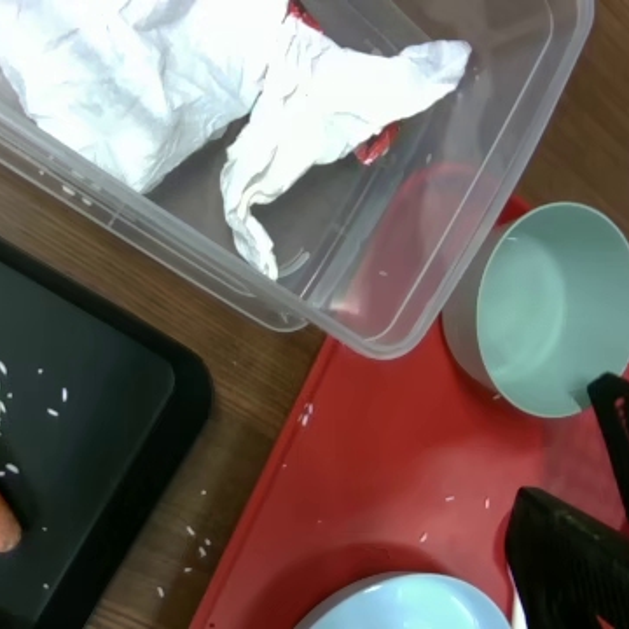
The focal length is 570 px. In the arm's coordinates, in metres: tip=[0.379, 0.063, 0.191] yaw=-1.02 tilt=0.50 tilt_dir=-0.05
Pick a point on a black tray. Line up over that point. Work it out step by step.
Black tray: at (98, 455)
Where the gripper would land: (116, 364)
Error right in the image ≈ -0.009 m
Error up in the image ≈ -0.046 m
Image right, in the arm's axes = (cos(yaw), sin(yaw)) = (cos(-1.02), sin(-1.02)) = (0.523, -0.852)
Image up, in the arm's axes = (-sin(yaw), cos(yaw)) = (0.852, 0.523)
Move = error right · image right + error up · image up = -0.009 · (0.523, -0.852) + (-0.046) · (0.852, 0.523) = (-0.044, -0.016) m
Goal = tip + move = (0.379, 0.063) + (-0.044, -0.016) = (0.335, 0.047) m
Length of the move = √((-0.044)² + (-0.016)²) = 0.047 m
Already lined up (within 0.02 m)? 0.047 ≥ 0.02, so no
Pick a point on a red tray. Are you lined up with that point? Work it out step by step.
Red tray: at (404, 456)
Where the gripper would land: (116, 364)
Error right in the image ≈ 0.171 m
Error up in the image ≈ -0.062 m
Image right, in the arm's axes = (cos(yaw), sin(yaw)) = (cos(-1.02), sin(-1.02)) = (0.523, -0.852)
Image up, in the arm's axes = (-sin(yaw), cos(yaw)) = (0.852, 0.523)
Move = error right · image right + error up · image up = 0.171 · (0.523, -0.852) + (-0.062) · (0.852, 0.523) = (0.037, -0.178) m
Goal = tip + move = (0.379, 0.063) + (0.037, -0.178) = (0.416, -0.115) m
Length of the move = √(0.037² + (-0.178)²) = 0.182 m
Lined up (within 0.02 m)? 0.182 ≥ 0.02, so no
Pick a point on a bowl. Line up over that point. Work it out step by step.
Bowl: at (544, 306)
Where the gripper would land: (116, 364)
Error right in the image ≈ 0.271 m
Error up in the image ≈ 0.028 m
Image right, in the arm's axes = (cos(yaw), sin(yaw)) = (cos(-1.02), sin(-1.02)) = (0.523, -0.852)
Image up, in the arm's axes = (-sin(yaw), cos(yaw)) = (0.852, 0.523)
Move = error right · image right + error up · image up = 0.271 · (0.523, -0.852) + 0.028 · (0.852, 0.523) = (0.166, -0.216) m
Goal = tip + move = (0.379, 0.063) + (0.166, -0.216) = (0.545, -0.153) m
Length of the move = √(0.166² + (-0.216)²) = 0.272 m
Already lined up (within 0.02 m)? 0.272 ≥ 0.02, so no
